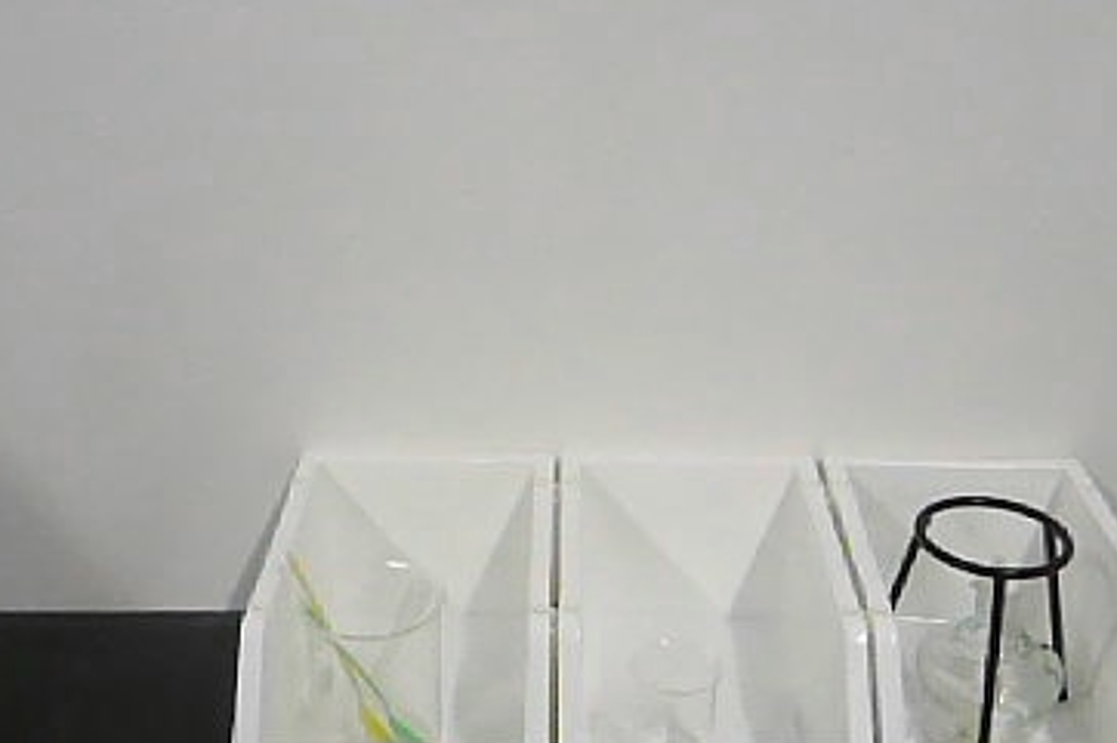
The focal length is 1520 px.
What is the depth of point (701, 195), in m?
0.853
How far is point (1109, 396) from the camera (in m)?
0.908
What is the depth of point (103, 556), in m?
0.951
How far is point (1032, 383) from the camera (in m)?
0.898
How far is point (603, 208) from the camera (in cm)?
86.0
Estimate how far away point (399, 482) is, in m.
0.918
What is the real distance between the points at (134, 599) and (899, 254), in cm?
51.7
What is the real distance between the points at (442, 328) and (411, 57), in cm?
15.8
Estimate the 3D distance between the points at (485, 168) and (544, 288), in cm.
7.8
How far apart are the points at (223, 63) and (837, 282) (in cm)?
36.4
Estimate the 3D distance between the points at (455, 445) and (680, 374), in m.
0.143
